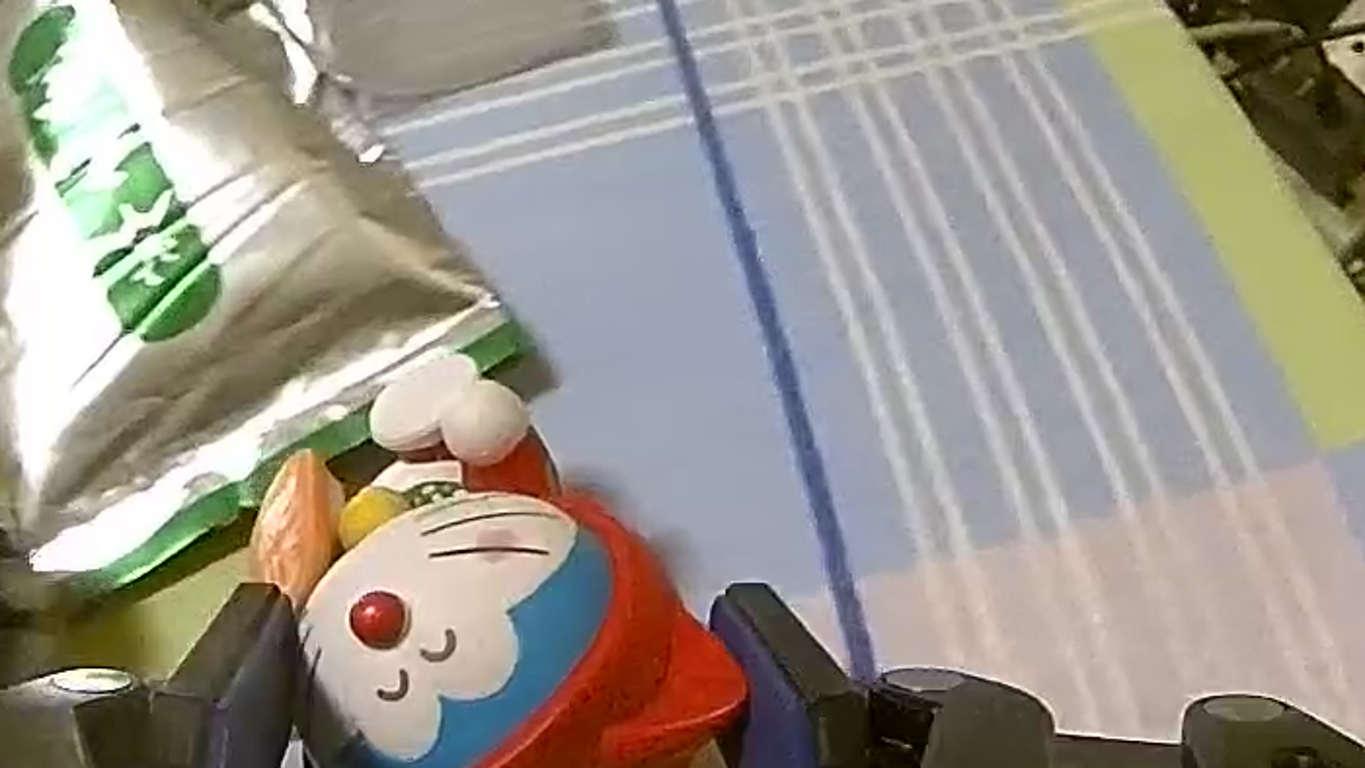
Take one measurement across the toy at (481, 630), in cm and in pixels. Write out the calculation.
Physical span ≈ 3.5 cm
Edges: (309, 763), (620, 524)
Apparent span = sqrt((620 - 309)^2 + (763 - 524)^2) = 392 px
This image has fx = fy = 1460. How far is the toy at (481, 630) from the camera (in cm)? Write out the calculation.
Depth = focal length * physical span / apparent span = 1460 * 3.5 / 392 = 13.0 cm
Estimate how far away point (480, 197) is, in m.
0.259
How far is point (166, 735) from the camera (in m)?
0.101
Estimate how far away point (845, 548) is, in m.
0.196
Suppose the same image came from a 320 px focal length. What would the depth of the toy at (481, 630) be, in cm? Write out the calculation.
Depth = focal length * physical span / apparent span = 320 * 3.5 / 392 = 2.9 cm
